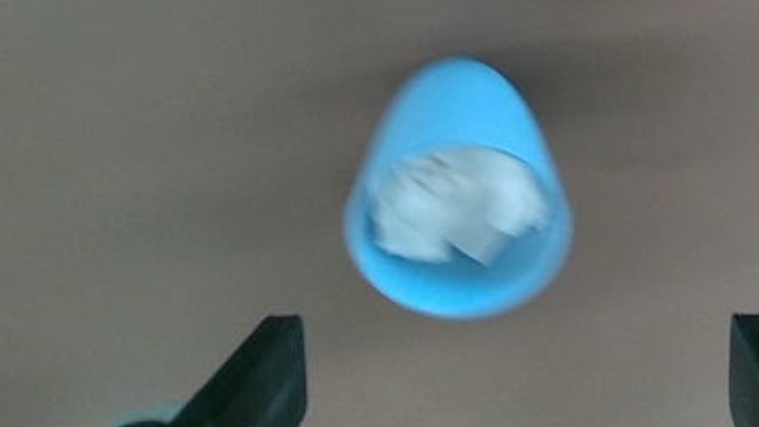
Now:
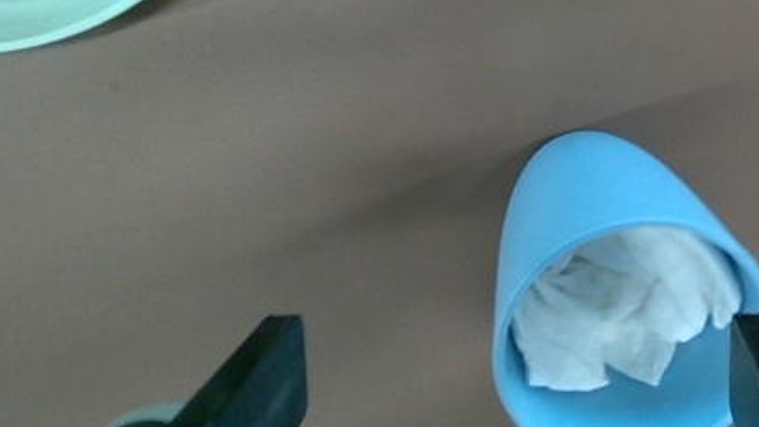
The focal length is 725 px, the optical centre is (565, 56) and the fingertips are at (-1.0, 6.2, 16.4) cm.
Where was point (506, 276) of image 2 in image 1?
[369, 169]
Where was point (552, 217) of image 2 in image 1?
[415, 130]
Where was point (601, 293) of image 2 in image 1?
[451, 190]
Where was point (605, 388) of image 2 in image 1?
[447, 263]
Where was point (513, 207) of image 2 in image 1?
[386, 117]
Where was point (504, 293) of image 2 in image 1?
[365, 181]
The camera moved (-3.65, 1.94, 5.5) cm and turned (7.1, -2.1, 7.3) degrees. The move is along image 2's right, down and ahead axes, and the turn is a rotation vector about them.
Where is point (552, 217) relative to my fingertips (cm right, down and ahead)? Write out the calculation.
Match in image 1: (415, 130)
Lens distortion: small
Without the rotation = (415, 130) rotated by (-7.1, 2.1, -7.3) degrees = (456, 239)
Shift in x = 456 - 552 = -96 px
Pixels from centre = 456 - 565 = -109 px
Depth = (focal length × move right - pixels from centre × move ahead) / shift = (725 × (-3.65) - (-109) × 5.5) / (-96) = (-2646.25 - (-599.5)) / (-96) = -2046.75 / (-96) = 21.3 cm
Right of the camera = (x - centre x) × depth / focal length = (552 - 565) × 21.3 / 725 = -0.4 cm
Down from the camera = (y - centre y) × depth / focal length = (217 - 56) × 21.3 / 725 = 4.7 cm
From the fingertips = (right, down, depth) - fingertips = (-0.4, 4.7, 21.3) - (-1.0, 6.2, 16.4) = (0.6, -1.5, 4.9) cm
Between the fingers? no
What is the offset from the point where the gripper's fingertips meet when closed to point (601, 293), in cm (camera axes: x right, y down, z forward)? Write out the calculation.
Match in image 1: (451, 190)
Lens distortion: small
Without the rotation = (451, 190) rotated by (-7.1, 2.1, -7.3) degrees = (499, 297)
Shift in x = 499 - 601 = -102 px
Pixels from centre = 499 - 565 = -66 px
Depth = (focal length × move right - pixels from centre × move ahead) / shift = (725 × (-3.65) - (-66) × 5.5) / (-102) = (-2646.25 - (-363)) / (-102) = -2283.25 / (-102) = 22.4 cm
Right of the camera = (x - centre x) × depth / focal length = (601 - 565) × 22.4 / 725 = 1.1 cm
Down from the camera = (y - centre y) × depth / focal length = (293 - 56) × 22.4 / 725 = 7.3 cm
From the fingertips = (right, down, depth) - fingertips = (1.1, 7.3, 22.4) - (-1.0, 6.2, 16.4) = (2.1, 1.1, 6.0) cm
Between the fingers? no
